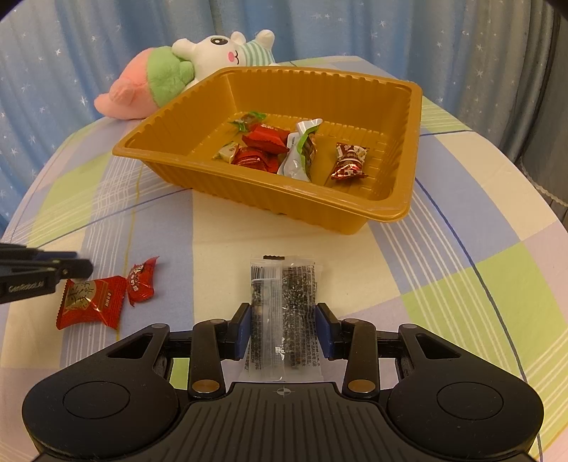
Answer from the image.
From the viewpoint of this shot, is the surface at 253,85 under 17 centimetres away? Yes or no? no
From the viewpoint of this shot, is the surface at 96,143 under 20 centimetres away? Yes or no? no
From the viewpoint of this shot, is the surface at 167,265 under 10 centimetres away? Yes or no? no
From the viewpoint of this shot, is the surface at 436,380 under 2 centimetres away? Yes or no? no
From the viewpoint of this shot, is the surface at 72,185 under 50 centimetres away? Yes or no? yes
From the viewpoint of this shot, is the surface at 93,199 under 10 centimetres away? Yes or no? no
